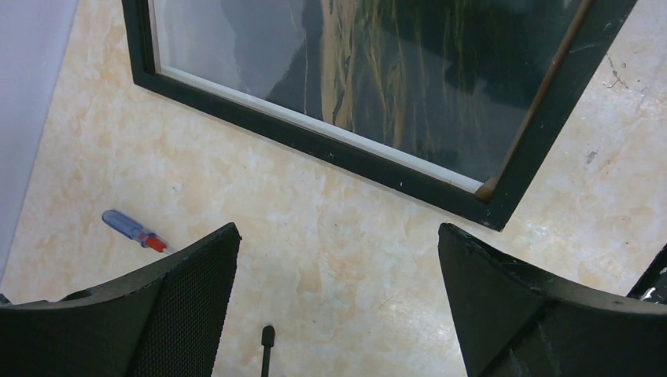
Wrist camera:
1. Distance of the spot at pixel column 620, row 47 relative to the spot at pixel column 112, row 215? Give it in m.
Roughly 0.567 m
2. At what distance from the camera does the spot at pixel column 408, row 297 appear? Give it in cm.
Roughly 33.3 cm
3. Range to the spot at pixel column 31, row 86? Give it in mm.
Roughly 477 mm
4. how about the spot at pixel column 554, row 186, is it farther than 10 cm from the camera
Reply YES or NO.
YES
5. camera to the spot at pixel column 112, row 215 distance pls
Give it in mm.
Roughly 440 mm
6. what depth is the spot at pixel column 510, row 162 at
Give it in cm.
Roughly 29.2 cm
